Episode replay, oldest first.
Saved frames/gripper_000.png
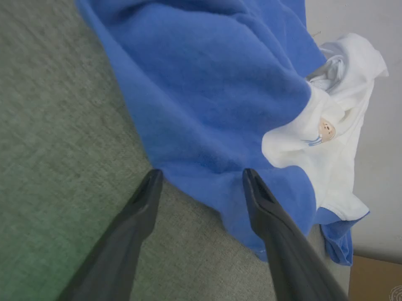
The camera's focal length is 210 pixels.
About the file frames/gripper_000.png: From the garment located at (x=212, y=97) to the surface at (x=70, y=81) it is 6.4 cm.
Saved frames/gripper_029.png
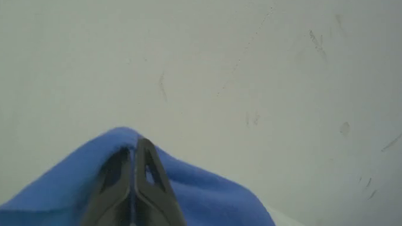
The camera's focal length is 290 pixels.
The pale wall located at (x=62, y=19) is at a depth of 24.7 cm.
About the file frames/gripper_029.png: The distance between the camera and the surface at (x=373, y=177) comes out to 36.7 cm.
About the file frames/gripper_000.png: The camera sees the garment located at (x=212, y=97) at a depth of 10.6 cm.
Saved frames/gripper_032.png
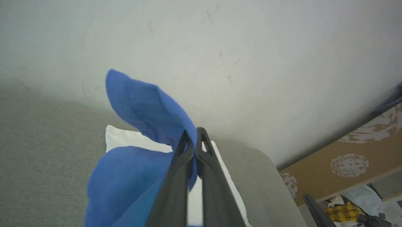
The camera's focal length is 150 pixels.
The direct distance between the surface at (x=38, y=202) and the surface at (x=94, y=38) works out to 36.3 cm.
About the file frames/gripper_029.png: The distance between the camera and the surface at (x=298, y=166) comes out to 34.8 cm.
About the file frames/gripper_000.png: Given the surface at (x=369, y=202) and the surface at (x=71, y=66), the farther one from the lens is the surface at (x=369, y=202).
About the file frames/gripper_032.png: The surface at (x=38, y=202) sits 21.7 cm from the camera.
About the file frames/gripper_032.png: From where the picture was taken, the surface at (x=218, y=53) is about 45.3 cm away.
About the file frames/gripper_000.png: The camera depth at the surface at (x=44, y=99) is 8.5 cm.
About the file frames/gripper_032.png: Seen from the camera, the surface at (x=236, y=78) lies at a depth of 52.6 cm.
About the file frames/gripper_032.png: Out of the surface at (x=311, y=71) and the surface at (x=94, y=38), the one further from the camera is the surface at (x=311, y=71).
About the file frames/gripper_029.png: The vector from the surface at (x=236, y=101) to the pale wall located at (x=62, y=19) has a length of 18.4 cm.
